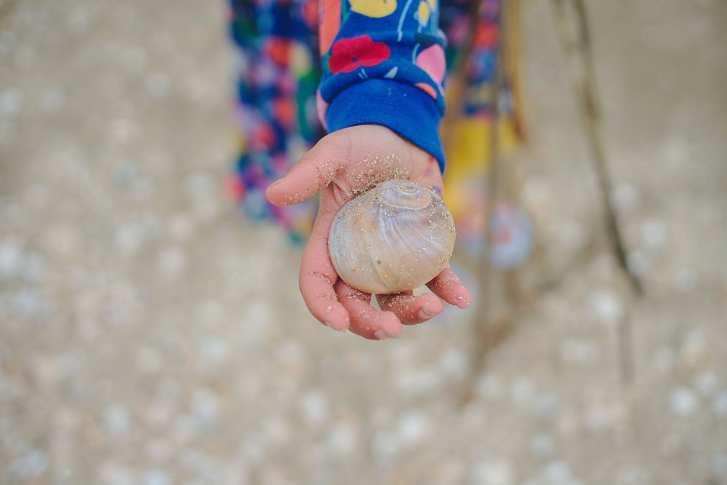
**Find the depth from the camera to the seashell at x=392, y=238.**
333 mm

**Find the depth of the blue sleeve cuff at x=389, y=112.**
347 mm

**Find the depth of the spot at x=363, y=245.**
329 mm

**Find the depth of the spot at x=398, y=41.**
348 mm

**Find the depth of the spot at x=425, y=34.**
353 mm

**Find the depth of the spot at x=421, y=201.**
336 mm

